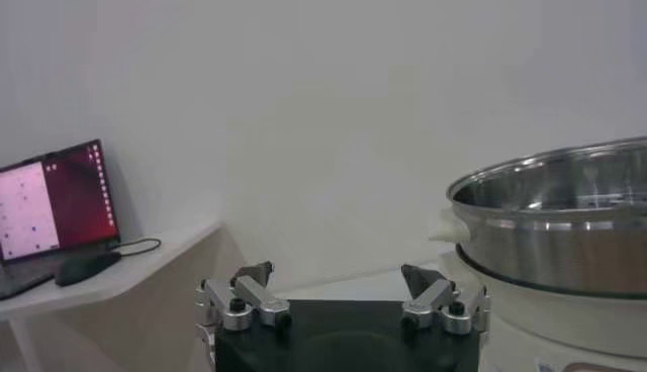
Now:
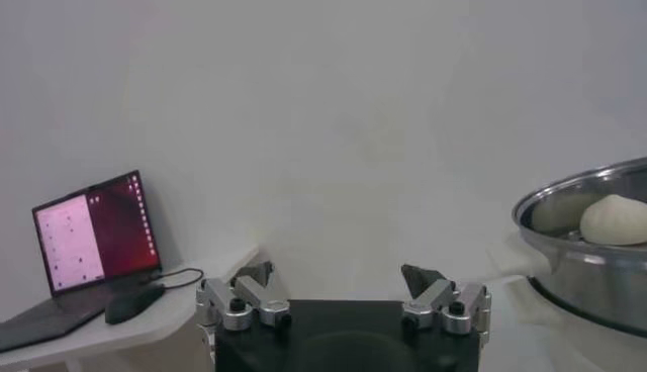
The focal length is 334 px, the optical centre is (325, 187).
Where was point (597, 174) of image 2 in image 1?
[523, 162]
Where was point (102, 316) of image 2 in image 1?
[53, 280]
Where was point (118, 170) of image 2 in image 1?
[79, 138]
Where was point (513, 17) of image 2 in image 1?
[469, 14]
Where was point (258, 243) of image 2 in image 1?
[218, 218]
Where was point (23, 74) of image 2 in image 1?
out of view
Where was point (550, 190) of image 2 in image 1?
[484, 174]
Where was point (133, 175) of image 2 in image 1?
[94, 144]
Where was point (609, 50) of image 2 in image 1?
[550, 52]
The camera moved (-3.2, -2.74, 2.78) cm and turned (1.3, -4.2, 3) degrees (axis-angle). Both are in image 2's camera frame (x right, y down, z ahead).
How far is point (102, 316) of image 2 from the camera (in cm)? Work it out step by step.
Same point in image 1: (53, 280)
Lens distortion: small
Corrected for the turn = (53, 280) rotated by (-1.3, 4.2, -3) degrees = (95, 296)
Parallax in y = 296 − 316 = -20 px
Pixels from centre = 296 − 187 = 109 px
Depth = (focal length × move down − pixels from centre × move ahead) / parallax = (334 × (-2.74) − 109 × 2.78) / (-20) = (-915.16 − 303.02) / (-20) = -1218.18 / (-20) = 60.9 cm
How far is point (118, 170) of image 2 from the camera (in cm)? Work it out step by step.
Same point in image 1: (79, 138)
Lens distortion: small
Corrected for the turn = (79, 138) rotated by (-1.3, 4.2, -3) degrees = (114, 160)
Parallax in y = 160 − 170 = -10 px
Pixels from centre = 160 − 187 = -27 px
Depth = (focal length × move down − pixels from centre × move ahead) / parallax = (334 × (-2.74) − (-27) × 2.78) / (-10) = (-915.16 − (-75.06)) / (-10) = -840.1 / (-10) = 84.0 cm
